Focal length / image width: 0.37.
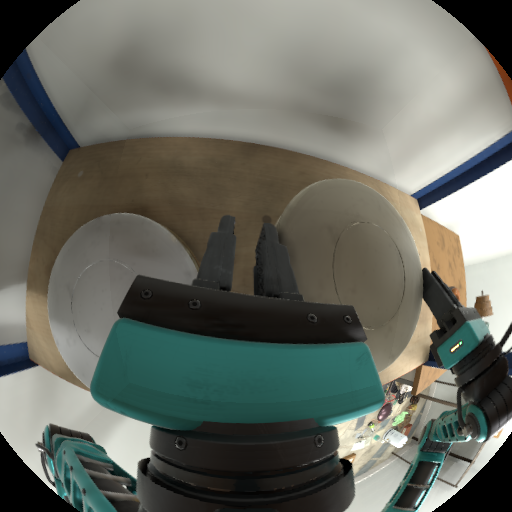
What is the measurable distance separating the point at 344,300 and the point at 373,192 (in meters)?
0.138

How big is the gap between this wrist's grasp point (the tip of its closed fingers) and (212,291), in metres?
0.092

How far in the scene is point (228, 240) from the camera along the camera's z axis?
0.371ft

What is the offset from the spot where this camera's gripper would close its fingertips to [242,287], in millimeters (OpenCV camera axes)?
(-9, 58, 83)

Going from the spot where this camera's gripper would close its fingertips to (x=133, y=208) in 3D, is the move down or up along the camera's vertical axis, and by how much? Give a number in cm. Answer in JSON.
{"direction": "up", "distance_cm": 5.1}

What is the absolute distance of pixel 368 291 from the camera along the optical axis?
15.1 centimetres

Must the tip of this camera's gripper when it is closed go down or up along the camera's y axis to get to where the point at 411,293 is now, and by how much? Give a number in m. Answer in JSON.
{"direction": "down", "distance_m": 0.062}

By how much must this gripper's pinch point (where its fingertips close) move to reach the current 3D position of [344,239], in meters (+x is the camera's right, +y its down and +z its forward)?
(0.089, 0.003, 0.005)

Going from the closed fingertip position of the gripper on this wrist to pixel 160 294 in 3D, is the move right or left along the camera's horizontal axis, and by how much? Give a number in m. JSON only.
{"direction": "left", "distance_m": 0.025}

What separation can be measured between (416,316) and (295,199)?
20.3 cm

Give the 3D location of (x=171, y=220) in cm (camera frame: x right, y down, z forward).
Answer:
(-11.5, -4.8, 23.5)

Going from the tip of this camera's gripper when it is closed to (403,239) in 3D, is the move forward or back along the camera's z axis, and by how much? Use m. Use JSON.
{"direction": "forward", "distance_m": 0.028}

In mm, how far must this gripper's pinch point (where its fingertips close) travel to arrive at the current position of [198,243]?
107

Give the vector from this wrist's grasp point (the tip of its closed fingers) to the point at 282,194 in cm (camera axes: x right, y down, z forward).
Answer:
(4.9, -7.7, 12.5)

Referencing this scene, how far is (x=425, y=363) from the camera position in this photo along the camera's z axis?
27.2 cm

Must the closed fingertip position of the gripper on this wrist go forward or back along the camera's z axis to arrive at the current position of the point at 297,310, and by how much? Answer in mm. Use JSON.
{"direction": "back", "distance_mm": 84}

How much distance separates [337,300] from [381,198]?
0.144 meters

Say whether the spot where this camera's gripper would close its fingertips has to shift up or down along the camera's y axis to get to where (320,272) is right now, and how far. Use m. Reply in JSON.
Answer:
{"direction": "down", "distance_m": 0.031}

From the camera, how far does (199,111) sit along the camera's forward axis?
0.223m

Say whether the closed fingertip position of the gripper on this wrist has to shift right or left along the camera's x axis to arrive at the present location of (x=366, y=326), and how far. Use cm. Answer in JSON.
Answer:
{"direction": "right", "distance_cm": 10.9}
